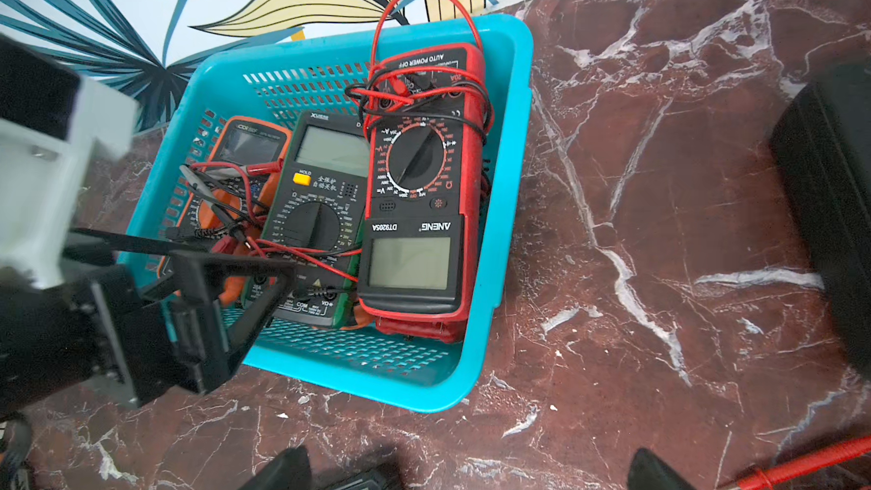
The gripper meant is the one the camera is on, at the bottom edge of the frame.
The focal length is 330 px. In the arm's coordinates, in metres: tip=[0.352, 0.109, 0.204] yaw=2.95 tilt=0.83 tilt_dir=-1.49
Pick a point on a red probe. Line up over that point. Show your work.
Red probe: pixel (856, 447)
Going straight down, the gripper lands at: (529, 423)
Error right in the picture ~ 0.196 m
Error up in the picture ~ -0.007 m
Picture right, in the arm's axes = (cos(yaw), sin(yaw)) = (cos(2.95), sin(2.95)) = (-0.982, 0.190)
Picture up, in the arm's axes = (-sin(yaw), cos(yaw)) = (-0.190, -0.982)
Move = error right * picture right + error up * picture up = 0.196 * (-0.982, 0.190) + (-0.007) * (-0.190, -0.982) = (-0.191, 0.044) m
Target = tip + move = (0.352, 0.109) + (-0.191, 0.044) = (0.161, 0.153) m
Distance to move = sqrt((-0.191)**2 + 0.044**2) = 0.196 m
Already lined up (within 0.02 m)? 0.196 >= 0.02, so no
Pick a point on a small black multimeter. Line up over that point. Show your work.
Small black multimeter: pixel (315, 214)
Going straight down, the gripper lands at: (529, 423)
Error right in the picture ~ -0.153 m
Error up in the picture ~ 0.146 m
Picture right, in the arm's axes = (cos(yaw), sin(yaw)) = (cos(2.95), sin(2.95)) = (-0.982, 0.190)
Picture up, in the arm's axes = (-sin(yaw), cos(yaw)) = (-0.190, -0.982)
Move = error right * picture right + error up * picture up = -0.153 * (-0.982, 0.190) + 0.146 * (-0.190, -0.982) = (0.123, -0.172) m
Target = tip + move = (0.352, 0.109) + (0.123, -0.172) = (0.475, -0.063) m
Distance to move = sqrt(0.123**2 + (-0.172)**2) = 0.211 m
Already lined up (within 0.02 m)? 0.211 >= 0.02, so no
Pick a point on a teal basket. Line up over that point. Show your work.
Teal basket: pixel (266, 83)
Going straight down, the gripper lands at: (529, 423)
Error right in the picture ~ -0.243 m
Error up in the picture ~ 0.300 m
Picture right, in the arm's axes = (cos(yaw), sin(yaw)) = (cos(2.95), sin(2.95)) = (-0.982, 0.190)
Picture up, in the arm's axes = (-sin(yaw), cos(yaw)) = (-0.190, -0.982)
Move = error right * picture right + error up * picture up = -0.243 * (-0.982, 0.190) + 0.300 * (-0.190, -0.982) = (0.182, -0.341) m
Target = tip + move = (0.352, 0.109) + (0.182, -0.341) = (0.534, -0.232) m
Distance to move = sqrt(0.182**2 + (-0.341)**2) = 0.387 m
Already lined up (within 0.02 m)? 0.387 >= 0.02, so no
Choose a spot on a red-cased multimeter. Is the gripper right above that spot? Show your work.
Red-cased multimeter: pixel (423, 198)
Going straight down, the gripper lands at: (529, 423)
Error right in the picture ~ -0.056 m
Error up in the picture ~ 0.141 m
Picture right, in the arm's axes = (cos(yaw), sin(yaw)) = (cos(2.95), sin(2.95)) = (-0.982, 0.190)
Picture up, in the arm's axes = (-sin(yaw), cos(yaw)) = (-0.190, -0.982)
Move = error right * picture right + error up * picture up = -0.056 * (-0.982, 0.190) + 0.141 * (-0.190, -0.982) = (0.028, -0.149) m
Target = tip + move = (0.352, 0.109) + (0.028, -0.149) = (0.380, -0.040) m
Distance to move = sqrt(0.028**2 + (-0.149)**2) = 0.152 m
Lined up (within 0.02 m)? 0.152 >= 0.02, so no
